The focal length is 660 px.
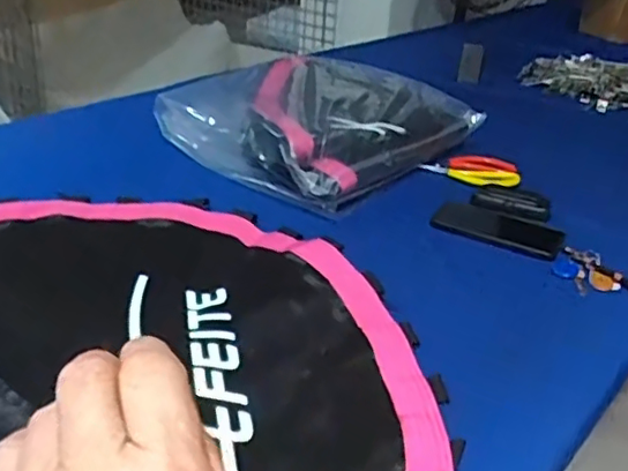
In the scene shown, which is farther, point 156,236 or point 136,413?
point 156,236

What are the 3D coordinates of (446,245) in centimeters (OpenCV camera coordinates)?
(17.9, 1.3, 89.9)

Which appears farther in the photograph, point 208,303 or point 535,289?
point 535,289

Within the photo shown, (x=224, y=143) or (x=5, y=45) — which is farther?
(x=5, y=45)

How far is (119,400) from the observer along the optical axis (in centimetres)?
22.8

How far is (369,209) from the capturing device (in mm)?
931

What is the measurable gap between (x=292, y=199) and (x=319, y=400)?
1.277ft

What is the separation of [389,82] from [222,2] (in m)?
1.71

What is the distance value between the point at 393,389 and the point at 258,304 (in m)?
0.17

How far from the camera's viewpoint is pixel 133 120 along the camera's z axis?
3.700 ft

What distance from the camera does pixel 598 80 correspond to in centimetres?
157.8

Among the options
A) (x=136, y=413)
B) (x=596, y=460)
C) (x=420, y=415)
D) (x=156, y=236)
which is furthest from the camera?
(x=596, y=460)

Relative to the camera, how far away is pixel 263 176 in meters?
0.95

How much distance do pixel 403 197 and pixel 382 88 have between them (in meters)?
0.24

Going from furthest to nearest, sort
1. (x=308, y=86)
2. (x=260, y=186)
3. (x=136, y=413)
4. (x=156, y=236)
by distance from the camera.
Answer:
1. (x=308, y=86)
2. (x=260, y=186)
3. (x=156, y=236)
4. (x=136, y=413)

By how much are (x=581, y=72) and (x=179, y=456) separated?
1.66 m

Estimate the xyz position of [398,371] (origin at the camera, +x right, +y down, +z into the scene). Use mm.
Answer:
(79, 126, 617)

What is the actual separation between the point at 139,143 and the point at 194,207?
290mm

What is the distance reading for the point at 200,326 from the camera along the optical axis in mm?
670

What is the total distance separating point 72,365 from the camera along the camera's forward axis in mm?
235

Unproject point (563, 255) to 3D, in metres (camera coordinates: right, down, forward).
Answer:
(0.322, 0.026, 0.855)

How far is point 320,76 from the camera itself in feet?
3.67

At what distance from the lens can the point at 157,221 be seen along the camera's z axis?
2.779 ft
